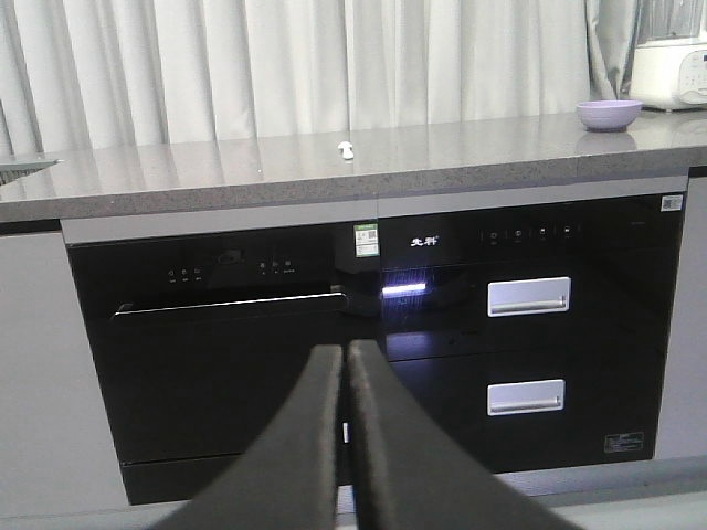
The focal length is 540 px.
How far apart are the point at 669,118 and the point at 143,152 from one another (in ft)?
4.361

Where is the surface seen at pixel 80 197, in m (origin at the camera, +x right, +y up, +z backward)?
(-0.471, 0.083, -1.008)

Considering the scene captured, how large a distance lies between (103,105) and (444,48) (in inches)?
38.91

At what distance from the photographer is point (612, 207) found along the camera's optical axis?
106.0 cm

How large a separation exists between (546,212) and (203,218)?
648 millimetres

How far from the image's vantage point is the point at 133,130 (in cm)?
164.0

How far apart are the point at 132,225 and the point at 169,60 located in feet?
2.326

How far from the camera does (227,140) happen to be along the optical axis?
158.5 centimetres

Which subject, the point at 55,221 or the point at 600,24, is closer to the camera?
the point at 55,221

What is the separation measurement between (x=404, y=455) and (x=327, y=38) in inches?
62.18

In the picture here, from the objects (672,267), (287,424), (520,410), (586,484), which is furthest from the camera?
(586,484)

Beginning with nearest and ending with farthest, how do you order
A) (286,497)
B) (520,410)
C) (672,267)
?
(286,497)
(672,267)
(520,410)

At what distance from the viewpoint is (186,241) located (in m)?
1.046

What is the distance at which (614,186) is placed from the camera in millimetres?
1044

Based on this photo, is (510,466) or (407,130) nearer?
(510,466)

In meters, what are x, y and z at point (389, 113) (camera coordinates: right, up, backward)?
(0.144, 0.381, -1.621)

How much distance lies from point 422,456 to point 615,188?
1.101 meters

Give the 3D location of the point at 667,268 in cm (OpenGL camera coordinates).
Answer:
(65.0, -5.2, -110.7)

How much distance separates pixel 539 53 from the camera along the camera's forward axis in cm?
158.3

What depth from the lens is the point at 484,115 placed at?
5.333 feet

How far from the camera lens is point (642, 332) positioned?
115.3 centimetres

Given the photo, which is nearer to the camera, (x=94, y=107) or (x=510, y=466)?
(x=510, y=466)

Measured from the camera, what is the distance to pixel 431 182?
1.018 meters
